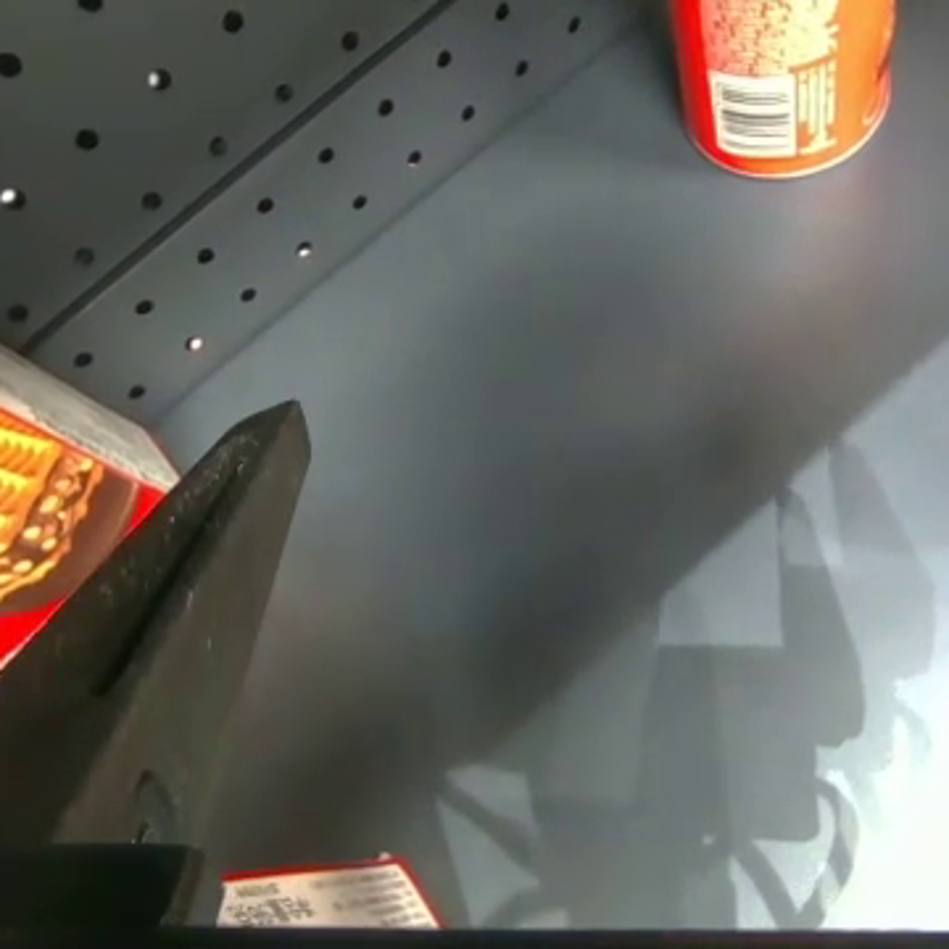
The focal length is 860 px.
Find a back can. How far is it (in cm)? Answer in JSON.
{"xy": [781, 75], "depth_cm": 23.8}
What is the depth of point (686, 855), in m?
0.214
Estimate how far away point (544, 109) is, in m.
0.309
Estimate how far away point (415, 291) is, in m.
0.294
